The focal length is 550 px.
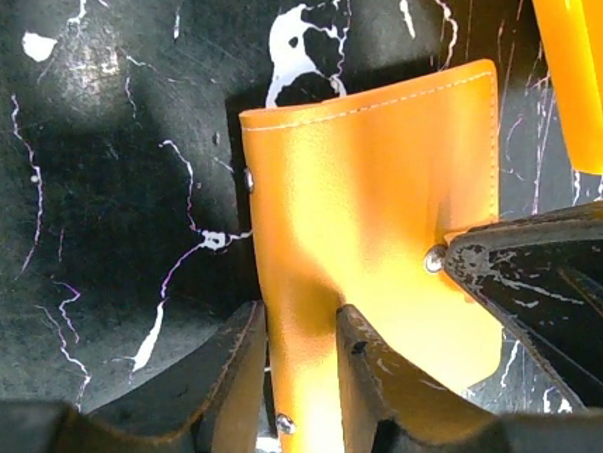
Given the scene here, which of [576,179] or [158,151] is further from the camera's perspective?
[576,179]

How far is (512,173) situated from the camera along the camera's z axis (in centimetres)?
18.3

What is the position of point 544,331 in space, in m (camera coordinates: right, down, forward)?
(0.057, 0.025, 0.127)

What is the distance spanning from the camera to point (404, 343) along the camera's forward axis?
0.163 metres

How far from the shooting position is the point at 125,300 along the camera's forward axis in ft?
0.437

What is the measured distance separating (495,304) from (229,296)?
6.9 cm

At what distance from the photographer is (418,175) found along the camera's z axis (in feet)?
0.481

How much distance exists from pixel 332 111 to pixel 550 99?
0.092 m

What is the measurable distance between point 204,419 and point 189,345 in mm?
75

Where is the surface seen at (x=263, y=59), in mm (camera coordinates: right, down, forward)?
(-9, -40, 132)

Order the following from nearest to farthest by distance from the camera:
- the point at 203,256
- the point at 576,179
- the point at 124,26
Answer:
1. the point at 124,26
2. the point at 203,256
3. the point at 576,179

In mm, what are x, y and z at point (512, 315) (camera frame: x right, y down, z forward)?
(52, 22, 134)

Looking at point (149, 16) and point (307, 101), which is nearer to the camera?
point (149, 16)

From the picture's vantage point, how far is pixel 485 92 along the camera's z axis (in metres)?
0.150

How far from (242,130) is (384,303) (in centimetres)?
6.3

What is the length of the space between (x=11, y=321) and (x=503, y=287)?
0.380 ft

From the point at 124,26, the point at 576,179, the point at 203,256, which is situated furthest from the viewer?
the point at 576,179

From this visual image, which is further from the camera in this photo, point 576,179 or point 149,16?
point 576,179

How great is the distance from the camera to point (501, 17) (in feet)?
0.530

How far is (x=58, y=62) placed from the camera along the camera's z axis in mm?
112

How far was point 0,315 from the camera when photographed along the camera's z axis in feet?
0.396

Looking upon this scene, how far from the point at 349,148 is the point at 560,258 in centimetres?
5.4

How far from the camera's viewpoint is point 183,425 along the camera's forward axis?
0.068 metres
